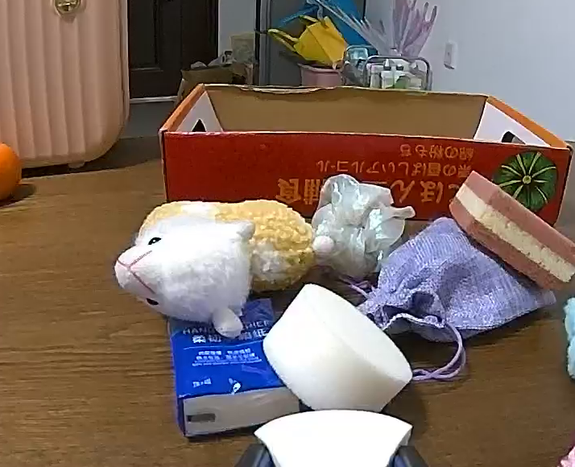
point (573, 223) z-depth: 49.5 cm
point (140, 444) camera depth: 24.5 cm
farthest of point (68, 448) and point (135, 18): point (135, 18)
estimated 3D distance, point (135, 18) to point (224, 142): 459.5 cm
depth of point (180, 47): 471.9 cm
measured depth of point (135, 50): 465.9 cm
